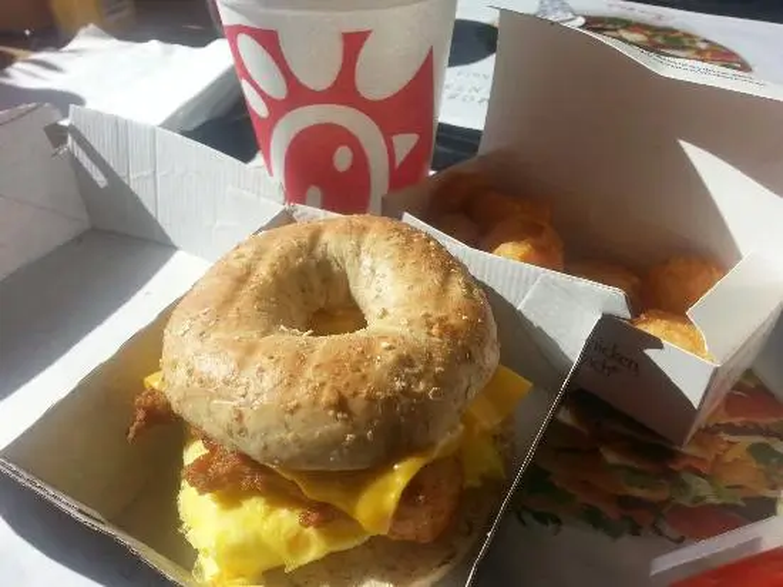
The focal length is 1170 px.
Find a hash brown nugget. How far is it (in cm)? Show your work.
Location: (526, 242)
Opposite edges: (487, 234), (561, 251)
Apparent span = √((561 − 487)² + (251 − 234)²) = 76 px
True span ≈ 3.0 cm
Distance from the camera = focal length × true span / apparent span = 1170 × 3.0 / 76 = 46.2 cm
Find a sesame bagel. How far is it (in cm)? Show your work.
Location: (335, 375)
Opposite edges: (161, 366), (494, 326)
Apparent span = √((494 − 161)² + (366 − 326)²) = 335 px
True span ≈ 10.7 cm
Distance from the camera = focal length × true span / apparent span = 1170 × 10.7 / 335 = 37.4 cm
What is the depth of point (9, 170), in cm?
50.4
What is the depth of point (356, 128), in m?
0.477
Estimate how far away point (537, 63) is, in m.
0.499
